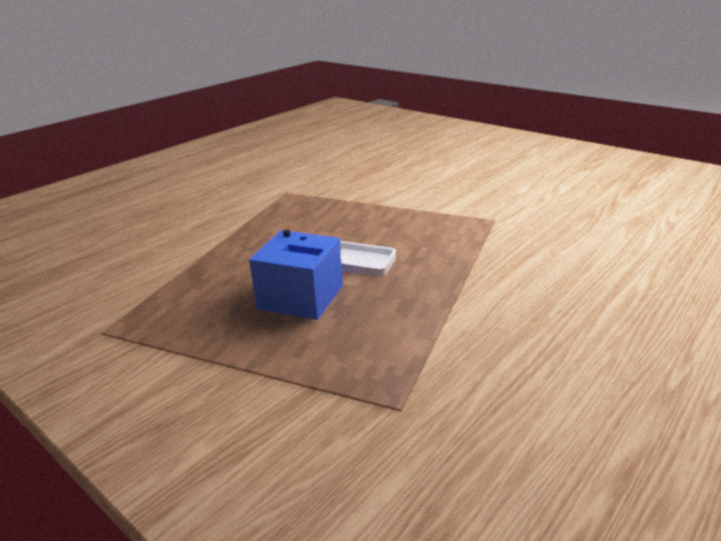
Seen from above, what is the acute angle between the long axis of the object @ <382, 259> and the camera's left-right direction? roughly 20°
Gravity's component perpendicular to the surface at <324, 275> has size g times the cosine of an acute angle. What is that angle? roughly 90°
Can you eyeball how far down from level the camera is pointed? roughly 30°
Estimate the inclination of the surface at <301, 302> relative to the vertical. roughly 0°
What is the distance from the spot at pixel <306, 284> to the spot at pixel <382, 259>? roughly 15.6 cm
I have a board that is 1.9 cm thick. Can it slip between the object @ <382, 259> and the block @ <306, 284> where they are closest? yes
